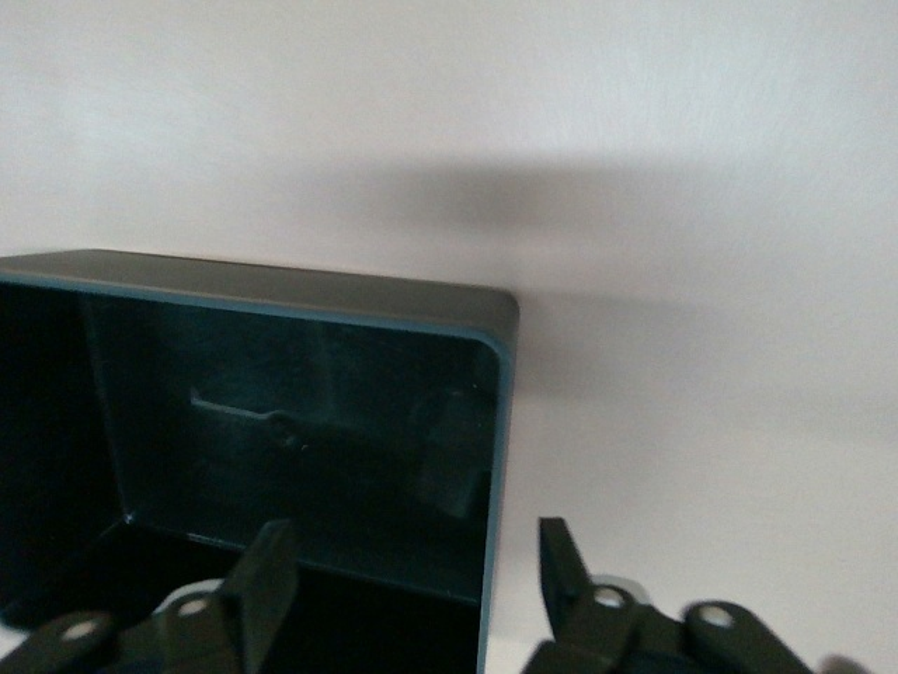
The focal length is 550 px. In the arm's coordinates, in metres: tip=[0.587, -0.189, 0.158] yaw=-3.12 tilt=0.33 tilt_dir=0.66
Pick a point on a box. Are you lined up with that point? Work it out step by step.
Box: pixel (191, 400)
Going straight down, the gripper lands at: (507, 355)
Offset right in the picture ≈ -0.227 m
Offset up in the picture ≈ -0.051 m
Picture right, in the arm's axes = (cos(yaw), sin(yaw)) = (cos(-3.12), sin(-3.12)) = (-1.000, -0.022)
Picture up, in the arm's axes = (-sin(yaw), cos(yaw)) = (0.022, -1.000)
Move = offset right * picture right + offset up * picture up = -0.227 * (-1.000, -0.022) + (-0.051) * (0.022, -1.000) = (0.226, 0.056) m
Target = tip + move = (0.587, -0.189) + (0.226, 0.056) = (0.813, -0.133) m
Distance to move = sqrt(0.226^2 + 0.056^2) = 0.233 m
Lined up (within 0.02 m)? 0.233 >= 0.02, so no
